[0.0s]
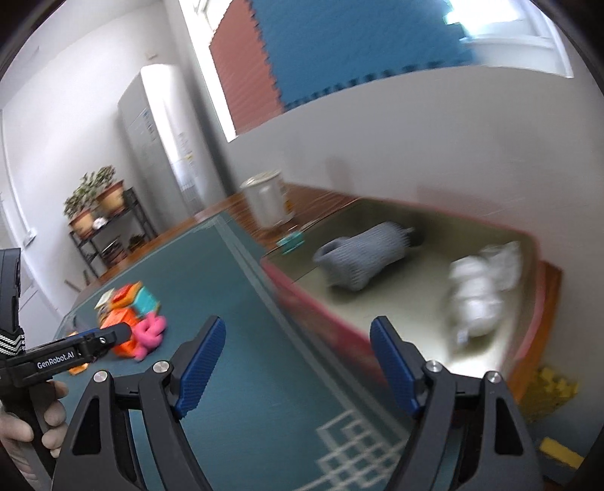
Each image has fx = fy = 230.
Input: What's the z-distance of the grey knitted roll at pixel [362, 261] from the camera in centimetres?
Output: 22.4
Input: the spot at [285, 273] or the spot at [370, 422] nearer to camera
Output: spot at [370, 422]
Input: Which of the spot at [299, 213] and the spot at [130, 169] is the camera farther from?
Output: spot at [130, 169]
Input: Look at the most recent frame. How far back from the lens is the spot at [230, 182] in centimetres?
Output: 156.2
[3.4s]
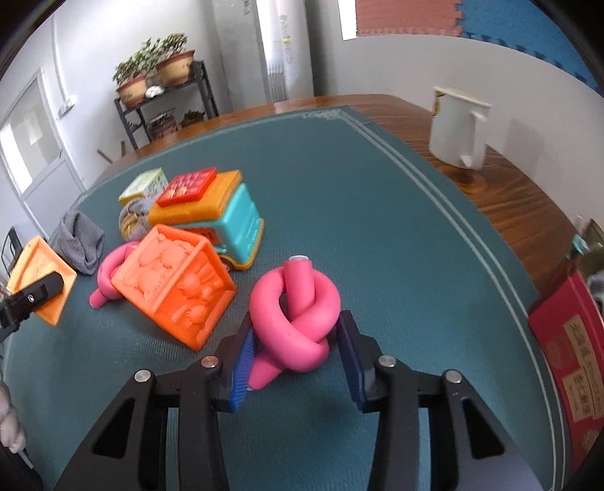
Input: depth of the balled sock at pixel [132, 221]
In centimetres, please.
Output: 19.6
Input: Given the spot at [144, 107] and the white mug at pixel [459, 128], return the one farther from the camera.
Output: spot at [144, 107]
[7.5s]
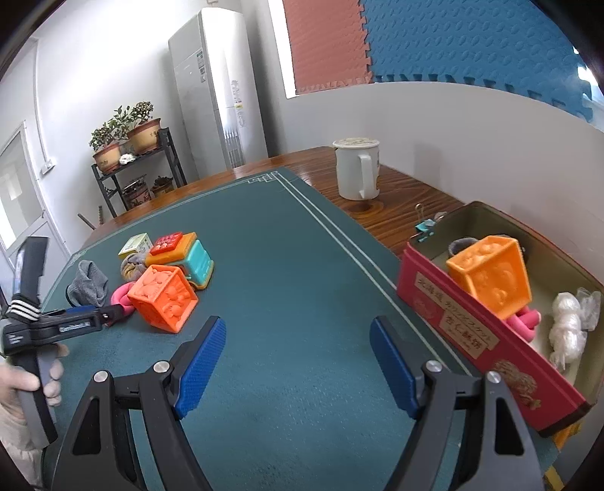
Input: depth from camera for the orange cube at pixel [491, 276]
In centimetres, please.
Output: 12.4
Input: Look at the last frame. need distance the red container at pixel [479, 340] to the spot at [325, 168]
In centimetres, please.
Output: 55.3
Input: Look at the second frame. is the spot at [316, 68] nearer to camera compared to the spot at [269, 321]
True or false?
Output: false
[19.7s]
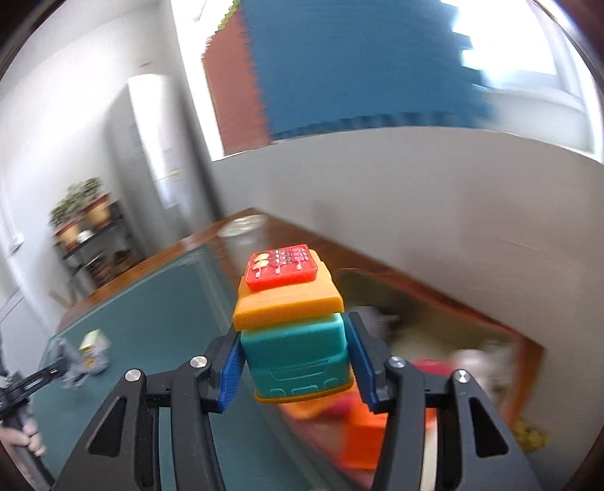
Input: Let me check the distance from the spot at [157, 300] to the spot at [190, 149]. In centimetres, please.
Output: 120.9
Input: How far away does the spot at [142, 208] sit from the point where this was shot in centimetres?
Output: 132.8
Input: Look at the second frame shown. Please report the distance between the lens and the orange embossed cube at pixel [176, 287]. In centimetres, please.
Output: 11.0
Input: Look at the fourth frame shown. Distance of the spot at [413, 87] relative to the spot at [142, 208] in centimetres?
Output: 164.7
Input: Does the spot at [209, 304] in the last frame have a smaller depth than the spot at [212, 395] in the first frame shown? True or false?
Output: false
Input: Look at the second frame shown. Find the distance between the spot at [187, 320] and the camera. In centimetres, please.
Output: 11.8
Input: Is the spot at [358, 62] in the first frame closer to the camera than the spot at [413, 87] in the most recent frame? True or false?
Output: false
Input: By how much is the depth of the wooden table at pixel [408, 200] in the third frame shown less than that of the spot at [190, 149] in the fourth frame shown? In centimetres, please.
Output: 92.5
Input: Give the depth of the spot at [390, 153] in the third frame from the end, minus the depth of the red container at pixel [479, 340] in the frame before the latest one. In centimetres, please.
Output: 14.8
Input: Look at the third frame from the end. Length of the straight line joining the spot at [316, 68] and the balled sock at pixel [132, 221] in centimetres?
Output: 155.3
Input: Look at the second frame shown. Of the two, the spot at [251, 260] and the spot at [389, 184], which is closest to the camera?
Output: spot at [251, 260]
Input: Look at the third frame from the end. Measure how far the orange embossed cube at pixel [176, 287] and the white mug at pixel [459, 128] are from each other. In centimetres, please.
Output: 34.4
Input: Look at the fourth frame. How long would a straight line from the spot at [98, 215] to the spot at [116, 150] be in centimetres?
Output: 50.0
